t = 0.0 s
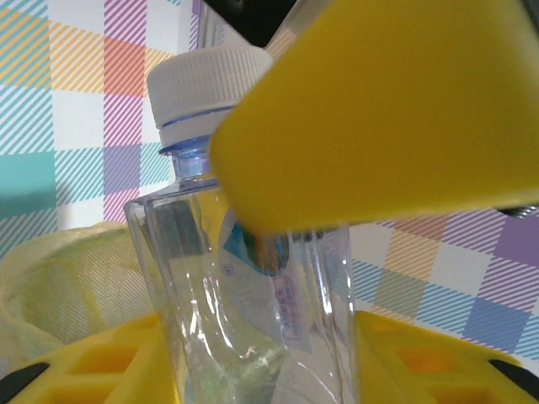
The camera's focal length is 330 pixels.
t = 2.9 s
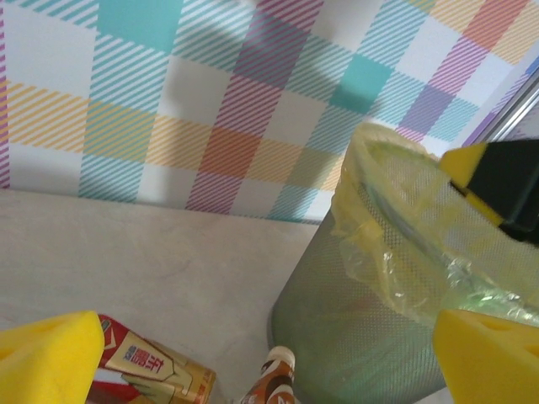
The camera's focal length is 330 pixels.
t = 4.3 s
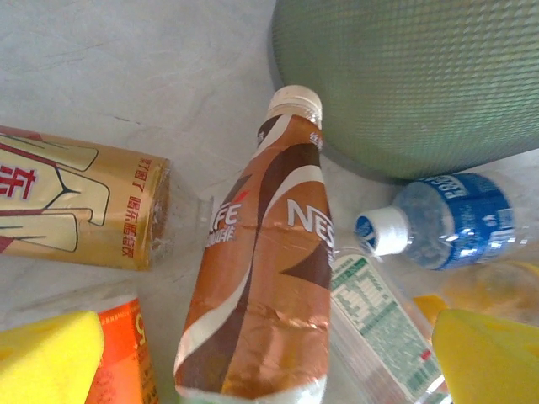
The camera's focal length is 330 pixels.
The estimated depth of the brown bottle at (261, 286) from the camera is 0.118 m.
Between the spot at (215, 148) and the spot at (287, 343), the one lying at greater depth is the spot at (215, 148).
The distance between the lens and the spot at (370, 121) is 0.189 m.
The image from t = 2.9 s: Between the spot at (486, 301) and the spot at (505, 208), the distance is 0.070 m.
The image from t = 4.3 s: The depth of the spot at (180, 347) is 0.122 m.
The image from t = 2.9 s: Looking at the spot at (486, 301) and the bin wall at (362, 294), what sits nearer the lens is the spot at (486, 301).
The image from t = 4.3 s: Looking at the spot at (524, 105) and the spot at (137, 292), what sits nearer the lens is the spot at (524, 105).
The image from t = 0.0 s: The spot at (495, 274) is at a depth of 0.602 m.
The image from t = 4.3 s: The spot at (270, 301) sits 0.116 m from the camera.
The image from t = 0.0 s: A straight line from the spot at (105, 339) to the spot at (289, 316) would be 0.040 m long.
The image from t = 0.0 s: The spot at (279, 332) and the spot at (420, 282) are 0.679 m apart.
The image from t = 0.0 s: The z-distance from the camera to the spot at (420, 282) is 0.661 m.
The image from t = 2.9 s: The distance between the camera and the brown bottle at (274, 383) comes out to 0.324 m.
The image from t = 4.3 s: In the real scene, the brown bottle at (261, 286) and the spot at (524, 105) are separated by 0.130 m, point to point.
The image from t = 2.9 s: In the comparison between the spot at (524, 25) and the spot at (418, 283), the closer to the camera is the spot at (418, 283).
